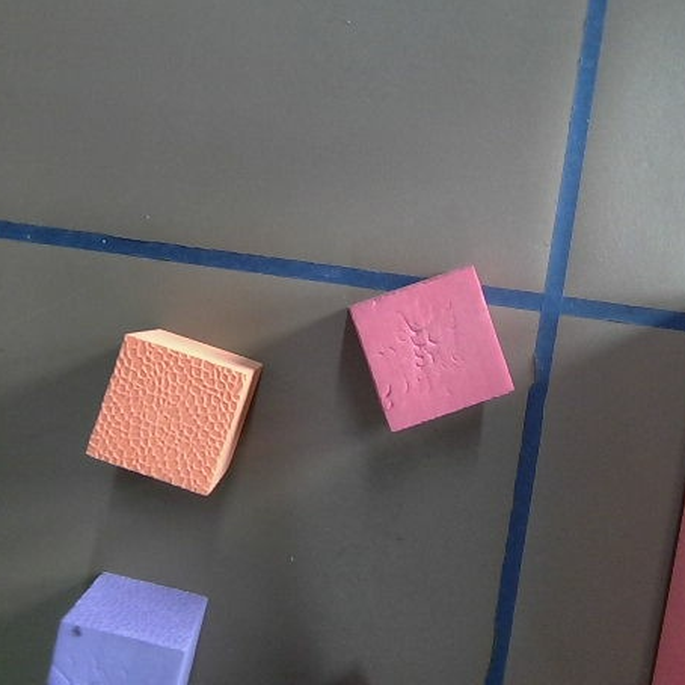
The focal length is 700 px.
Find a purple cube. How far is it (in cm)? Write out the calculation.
Pixel: (132, 631)
Endpoints: (60, 624), (192, 656)
Span in pixels = sqrt((192 - 60)^2 + (656 - 624)^2) = 136 px
Physical span: about 6.3 cm
Depth = focal length * physical span / span in pixels = 700 * 6.3 / 136 = 32.4 cm
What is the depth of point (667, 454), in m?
0.377
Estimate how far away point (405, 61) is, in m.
0.375
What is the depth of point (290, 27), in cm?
37.6
